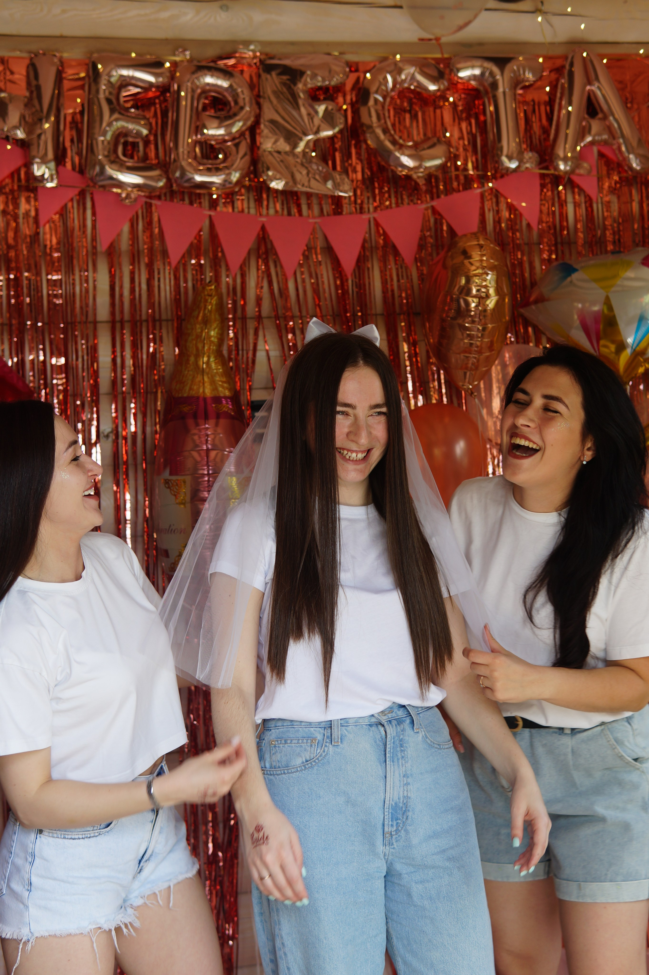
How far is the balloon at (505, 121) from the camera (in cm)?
325.0
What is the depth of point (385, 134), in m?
3.17
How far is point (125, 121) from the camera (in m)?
3.07
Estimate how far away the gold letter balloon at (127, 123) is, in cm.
310.3
